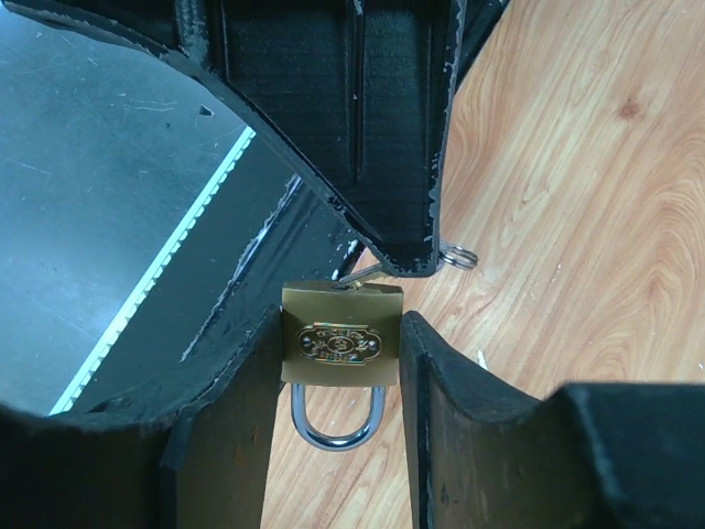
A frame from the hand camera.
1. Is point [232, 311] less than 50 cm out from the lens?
Yes
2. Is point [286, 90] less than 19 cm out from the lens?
Yes
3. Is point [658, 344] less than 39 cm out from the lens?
Yes
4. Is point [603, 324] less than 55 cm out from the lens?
Yes
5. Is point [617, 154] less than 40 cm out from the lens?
Yes
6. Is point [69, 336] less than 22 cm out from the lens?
No
